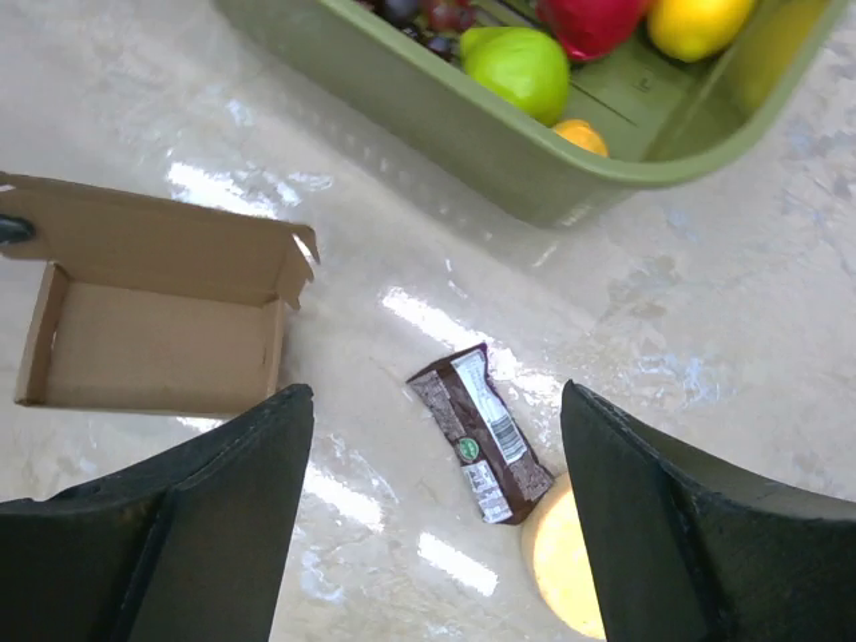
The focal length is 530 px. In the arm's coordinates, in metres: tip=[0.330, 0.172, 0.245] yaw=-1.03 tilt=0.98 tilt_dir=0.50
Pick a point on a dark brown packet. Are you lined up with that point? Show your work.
Dark brown packet: pixel (456, 388)
Going straight down, the gripper lands at: (418, 386)
Error right in the image ~ 0.026 m
Error up in the image ~ -0.001 m
Image right, in the arm's axes = (cos(yaw), sin(yaw)) = (cos(-1.03), sin(-1.03)) = (0.515, -0.857)
Image up, in the arm's axes = (-sin(yaw), cos(yaw)) = (0.857, 0.515)
Move = error right * image right + error up * image up = 0.026 * (0.515, -0.857) + (-0.001) * (0.857, 0.515) = (0.013, -0.023) m
New position = tip + move = (0.330, 0.172) + (0.013, -0.023) = (0.343, 0.149) m
Distance to move = sqrt(0.013**2 + (-0.023)**2) = 0.026 m
Lined up (within 0.02 m)? 0.026 >= 0.02, so no
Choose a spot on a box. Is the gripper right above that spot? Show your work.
Box: pixel (158, 314)
Going straight down, the gripper lands at: (418, 386)
Error right in the image ~ -0.168 m
Error up in the image ~ 0.046 m
Image right, in the arm's axes = (cos(yaw), sin(yaw)) = (cos(-1.03), sin(-1.03)) = (0.515, -0.857)
Image up, in the arm's axes = (-sin(yaw), cos(yaw)) = (0.857, 0.515)
Move = error right * image right + error up * image up = -0.168 * (0.515, -0.857) + 0.046 * (0.857, 0.515) = (-0.047, 0.168) m
New position = tip + move = (0.330, 0.172) + (-0.047, 0.168) = (0.283, 0.340) m
Distance to move = sqrt((-0.047)**2 + 0.168**2) = 0.174 m
Lined up (within 0.02 m)? 0.174 >= 0.02, so no
